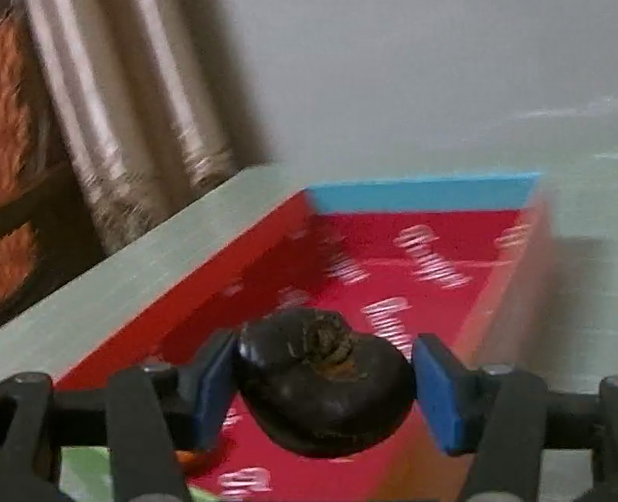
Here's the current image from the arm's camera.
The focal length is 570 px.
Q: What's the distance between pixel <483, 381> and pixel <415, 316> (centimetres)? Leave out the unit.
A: 21.6
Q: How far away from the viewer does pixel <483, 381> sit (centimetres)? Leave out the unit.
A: 9.7
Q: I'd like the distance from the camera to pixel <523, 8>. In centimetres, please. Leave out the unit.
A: 47.0
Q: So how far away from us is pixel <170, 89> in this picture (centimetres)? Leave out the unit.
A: 70.2
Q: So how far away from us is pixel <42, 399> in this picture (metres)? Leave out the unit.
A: 0.083
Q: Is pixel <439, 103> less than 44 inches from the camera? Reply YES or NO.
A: YES
